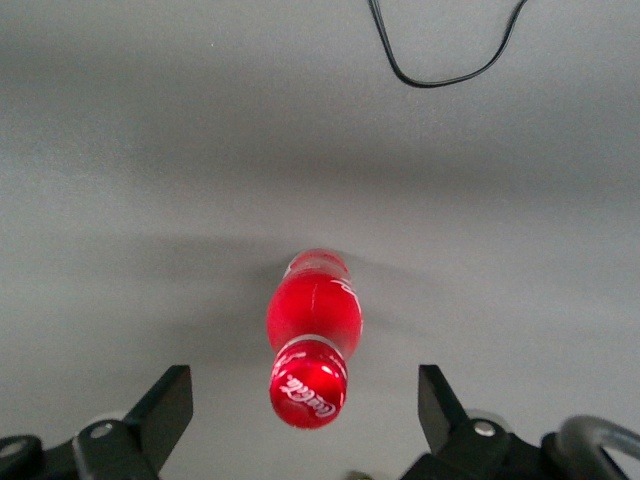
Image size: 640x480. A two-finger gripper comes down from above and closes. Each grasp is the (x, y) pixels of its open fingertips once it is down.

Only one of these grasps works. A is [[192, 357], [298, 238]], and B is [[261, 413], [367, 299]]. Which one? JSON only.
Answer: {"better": "B", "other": "misses"}

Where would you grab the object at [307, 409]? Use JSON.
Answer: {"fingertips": [[249, 352], [370, 358]]}

